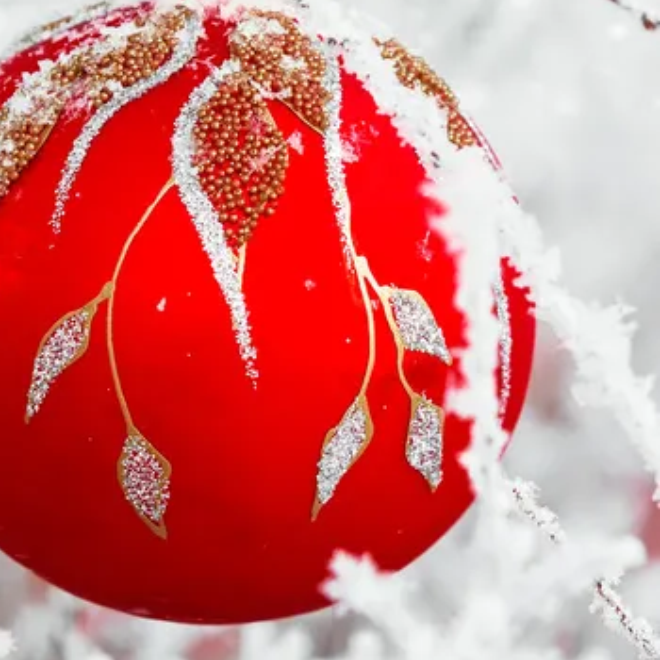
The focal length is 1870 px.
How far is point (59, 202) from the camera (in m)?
0.222
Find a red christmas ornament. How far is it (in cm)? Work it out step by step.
Pixel: (191, 315)
Opposite edges: (55, 27), (321, 604)
Apparent size = √((321 - 55)² + (604 - 27)²) = 635 px
True size ≈ 7.6 cm
Depth = focal length × true size / apparent size = 1870 × 7.6 / 635 = 22.4 cm
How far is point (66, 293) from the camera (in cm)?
21.9
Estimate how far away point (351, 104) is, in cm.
22.7
